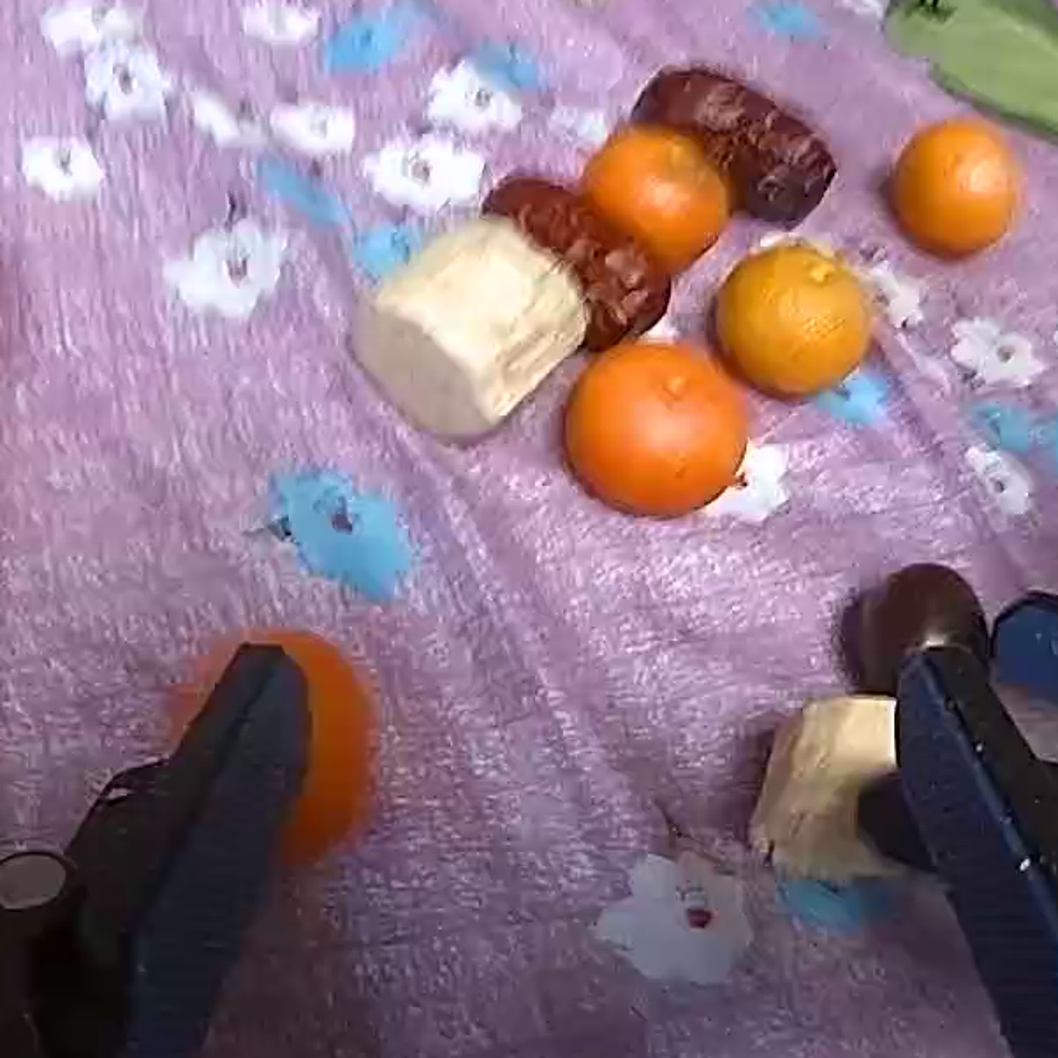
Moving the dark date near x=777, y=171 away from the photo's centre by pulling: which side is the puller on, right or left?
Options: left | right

right

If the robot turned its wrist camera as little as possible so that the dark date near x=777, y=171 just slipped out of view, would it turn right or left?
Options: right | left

left

